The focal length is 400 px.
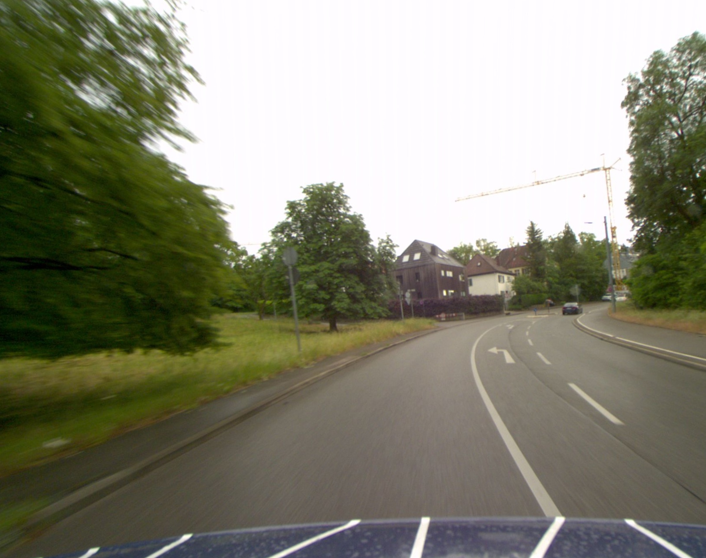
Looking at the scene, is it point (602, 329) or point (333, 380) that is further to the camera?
point (602, 329)

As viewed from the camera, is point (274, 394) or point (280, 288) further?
point (280, 288)

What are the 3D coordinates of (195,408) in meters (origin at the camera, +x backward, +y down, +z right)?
(-7.67, 2.36, -2.76)

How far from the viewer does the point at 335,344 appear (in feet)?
52.2

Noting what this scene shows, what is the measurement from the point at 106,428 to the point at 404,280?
5279cm

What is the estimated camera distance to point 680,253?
26017 mm

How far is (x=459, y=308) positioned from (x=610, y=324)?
24.3m

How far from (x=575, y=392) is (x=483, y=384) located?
2008 mm

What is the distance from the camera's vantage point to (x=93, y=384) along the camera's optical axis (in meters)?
13.8

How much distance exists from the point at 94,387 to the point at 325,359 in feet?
21.3

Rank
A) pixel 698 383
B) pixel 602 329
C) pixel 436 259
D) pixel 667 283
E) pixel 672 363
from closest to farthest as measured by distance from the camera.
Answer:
pixel 698 383 → pixel 672 363 → pixel 602 329 → pixel 667 283 → pixel 436 259

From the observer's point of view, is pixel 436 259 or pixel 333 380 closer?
pixel 333 380

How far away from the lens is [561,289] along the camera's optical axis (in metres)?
72.1

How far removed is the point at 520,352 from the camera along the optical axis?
13.8m

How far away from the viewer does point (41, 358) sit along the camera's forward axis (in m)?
7.55

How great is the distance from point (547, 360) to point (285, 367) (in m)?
7.97

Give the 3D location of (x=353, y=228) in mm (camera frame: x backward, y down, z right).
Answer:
(-32807, -3959, 386)

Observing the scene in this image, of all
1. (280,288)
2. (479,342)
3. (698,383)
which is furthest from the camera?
(280,288)

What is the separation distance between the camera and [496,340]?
19.0 meters

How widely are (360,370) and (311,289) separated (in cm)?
1945

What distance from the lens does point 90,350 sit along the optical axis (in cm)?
974

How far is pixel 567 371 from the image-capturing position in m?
9.28

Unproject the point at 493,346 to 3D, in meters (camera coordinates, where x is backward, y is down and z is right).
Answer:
(-16.29, 2.90, 6.14)
